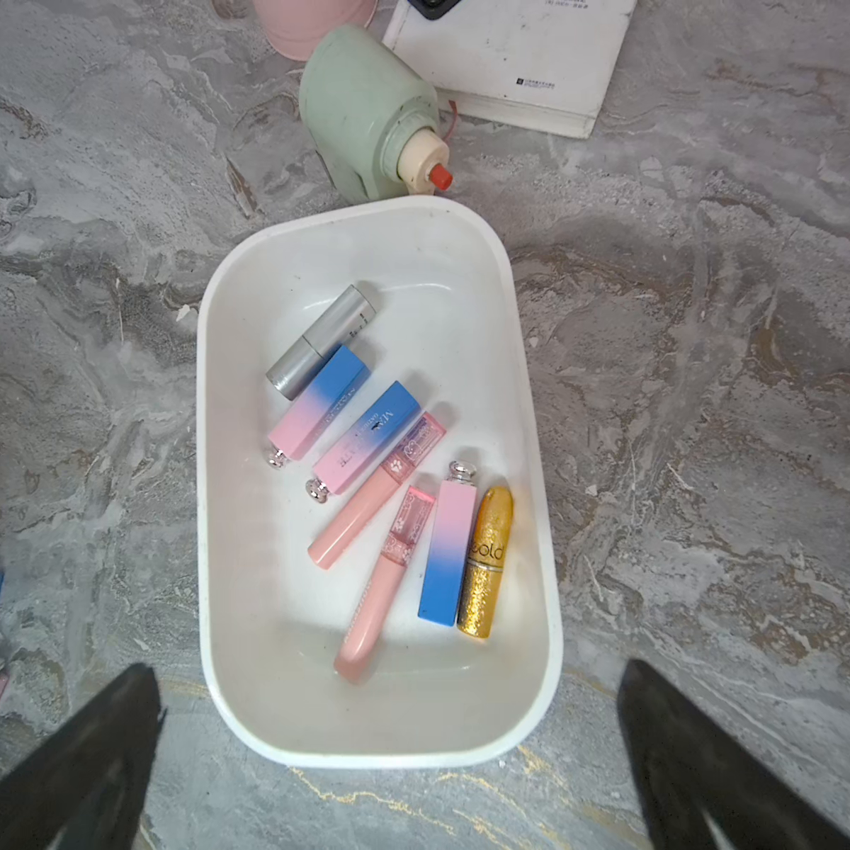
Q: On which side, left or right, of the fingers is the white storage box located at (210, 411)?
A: Left
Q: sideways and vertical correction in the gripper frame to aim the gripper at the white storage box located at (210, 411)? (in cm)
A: Left 10 cm, down 2 cm
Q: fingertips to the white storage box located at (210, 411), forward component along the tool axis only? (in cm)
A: 16 cm
